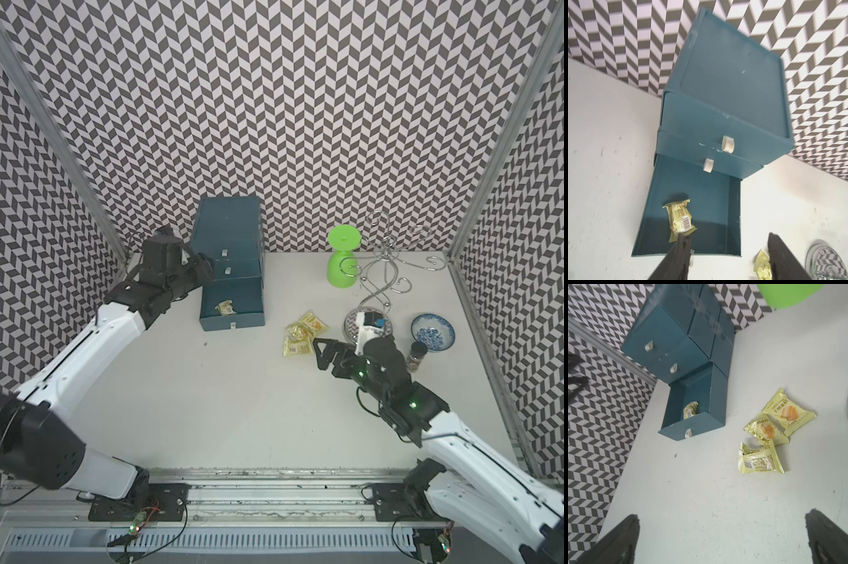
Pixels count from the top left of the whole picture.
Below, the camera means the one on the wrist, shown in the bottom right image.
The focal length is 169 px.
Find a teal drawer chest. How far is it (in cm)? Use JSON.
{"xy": [667, 338], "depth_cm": 39.3}
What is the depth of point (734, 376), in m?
0.464
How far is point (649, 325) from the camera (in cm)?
36.7
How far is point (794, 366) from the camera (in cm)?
34.6
